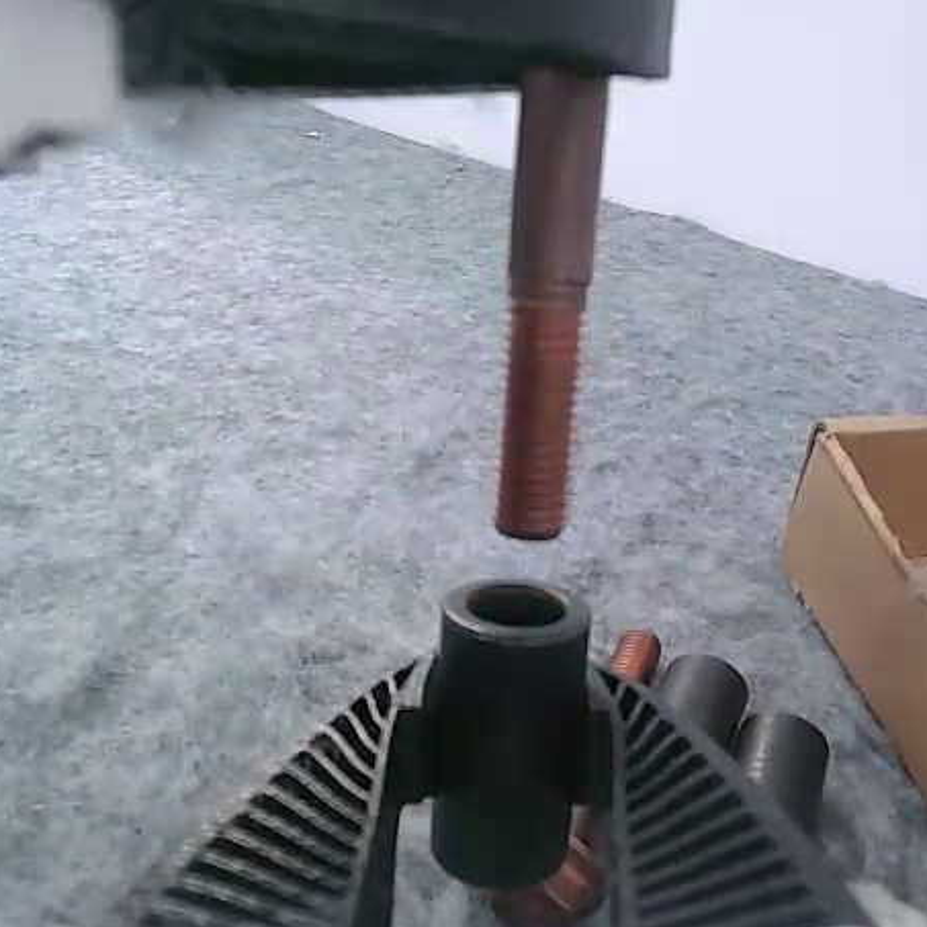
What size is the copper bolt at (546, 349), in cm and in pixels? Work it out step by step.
Physical size ≈ 5.1 cm
Edge pixels: (533, 540), (565, 72)
Size in pixels = √((565 - 533)² + (540 - 72)²) = 469 px
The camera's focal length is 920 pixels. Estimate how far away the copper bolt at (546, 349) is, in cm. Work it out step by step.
Distance from the camera = focal length · physical size / size in pixels = 920 · 5.1 / 469 = 10.0 cm
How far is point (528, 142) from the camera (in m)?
0.098
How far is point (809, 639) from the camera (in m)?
0.225
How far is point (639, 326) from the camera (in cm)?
38.1
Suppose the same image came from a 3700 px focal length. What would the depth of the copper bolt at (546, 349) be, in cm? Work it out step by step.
Distance from the camera = focal length · physical size / size in pixels = 3700 · 5.1 / 469 = 40.2 cm
